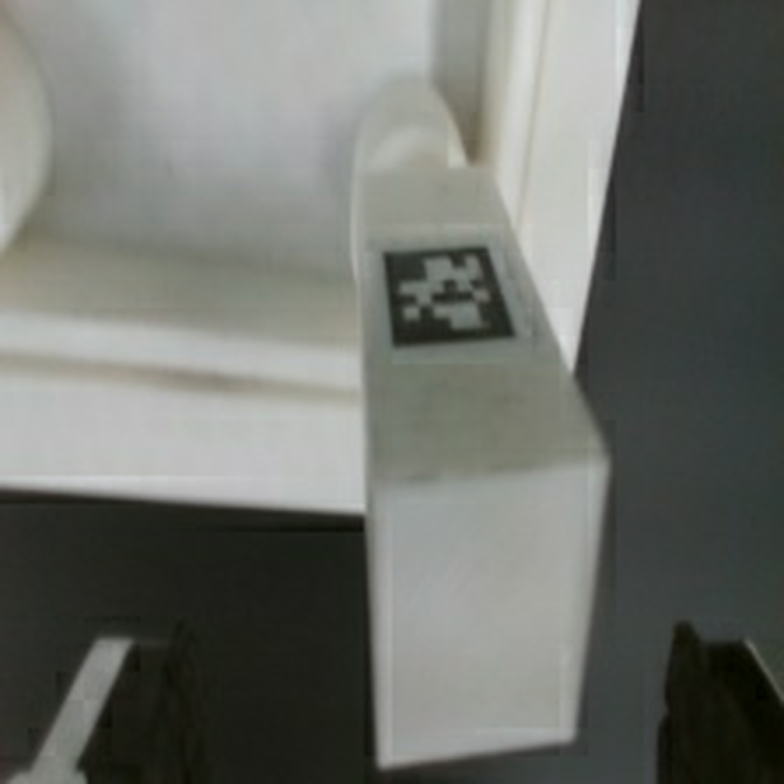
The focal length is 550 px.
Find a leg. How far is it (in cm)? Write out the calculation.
Location: (477, 456)
Edges: (370, 428), (590, 418)
Size in the image = √((590 - 370)² + (428 - 418)²) = 220 px
Actual size ≈ 2.8 cm
Distance = focal length × actual size / size in the image = 550 × 2.8 / 220 = 7.0 cm
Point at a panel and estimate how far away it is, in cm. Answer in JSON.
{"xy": [176, 316], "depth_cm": 14.8}
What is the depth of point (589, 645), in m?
0.225
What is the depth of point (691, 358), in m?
0.190
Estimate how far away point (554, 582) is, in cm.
7.1
